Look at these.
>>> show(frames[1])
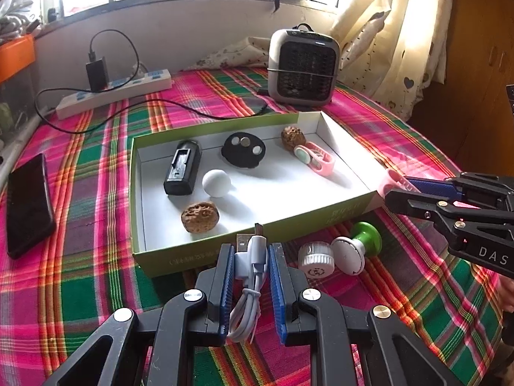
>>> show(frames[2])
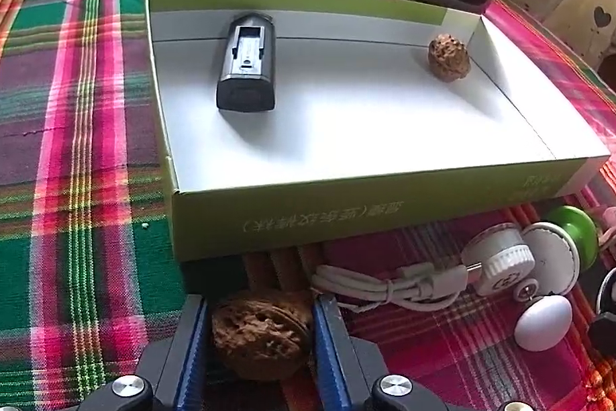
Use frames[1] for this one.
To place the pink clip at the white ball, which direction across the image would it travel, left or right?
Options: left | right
left
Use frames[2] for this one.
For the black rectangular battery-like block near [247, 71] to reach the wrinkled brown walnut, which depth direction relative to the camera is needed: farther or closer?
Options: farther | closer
closer
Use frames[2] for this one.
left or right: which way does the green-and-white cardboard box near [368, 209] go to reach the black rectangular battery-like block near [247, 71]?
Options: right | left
left
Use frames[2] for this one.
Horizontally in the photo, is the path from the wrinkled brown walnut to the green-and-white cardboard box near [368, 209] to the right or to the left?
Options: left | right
right
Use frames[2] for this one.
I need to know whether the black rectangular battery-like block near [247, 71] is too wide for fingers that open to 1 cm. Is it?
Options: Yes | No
Yes
